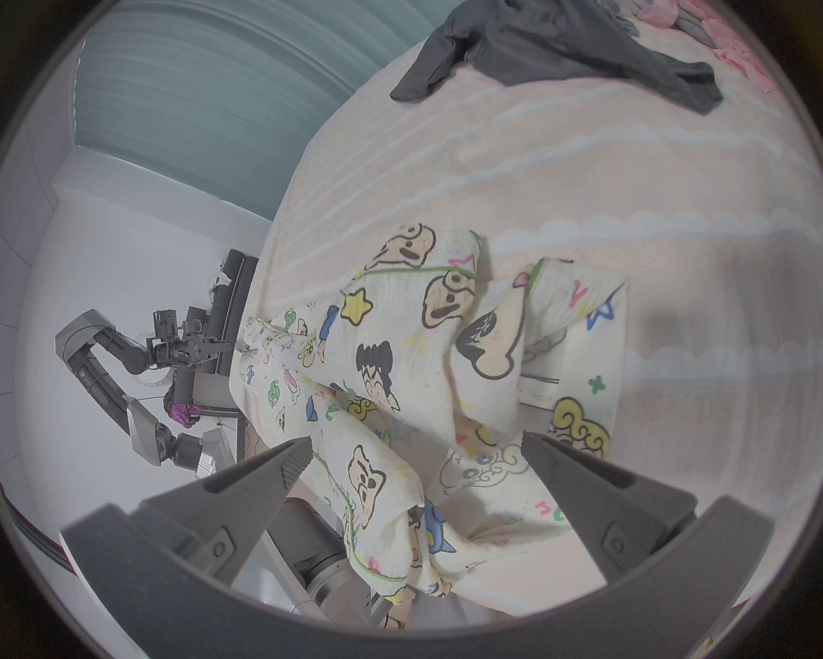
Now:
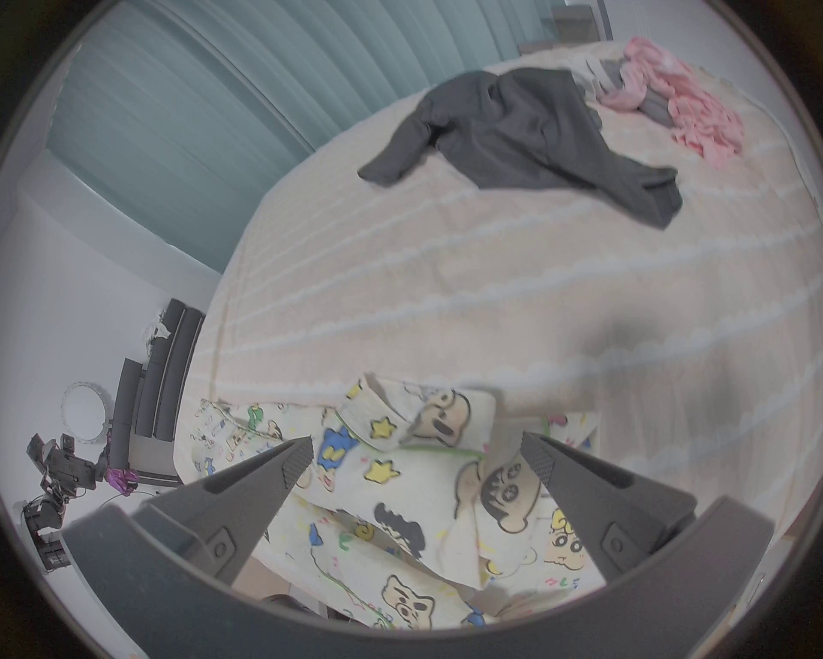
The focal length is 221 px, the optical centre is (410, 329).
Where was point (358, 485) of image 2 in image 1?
[343, 341]
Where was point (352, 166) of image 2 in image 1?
[387, 92]
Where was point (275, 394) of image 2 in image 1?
[307, 298]
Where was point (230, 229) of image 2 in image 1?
[281, 179]
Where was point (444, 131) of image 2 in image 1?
[470, 44]
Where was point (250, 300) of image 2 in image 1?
[295, 227]
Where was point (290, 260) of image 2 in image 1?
[329, 185]
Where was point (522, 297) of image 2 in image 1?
[538, 165]
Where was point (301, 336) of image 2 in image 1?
[333, 242]
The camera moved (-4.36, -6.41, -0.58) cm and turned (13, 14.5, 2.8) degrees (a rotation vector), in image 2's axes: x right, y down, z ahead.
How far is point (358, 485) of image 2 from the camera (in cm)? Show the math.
Same point in image 1: (343, 341)
Lens distortion: too large to triangulate
Estimated depth ≈ 13.1 cm
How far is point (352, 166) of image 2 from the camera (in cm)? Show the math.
Same point in image 1: (387, 92)
Lens distortion: too large to triangulate
Estimated depth ≈ 50.1 cm
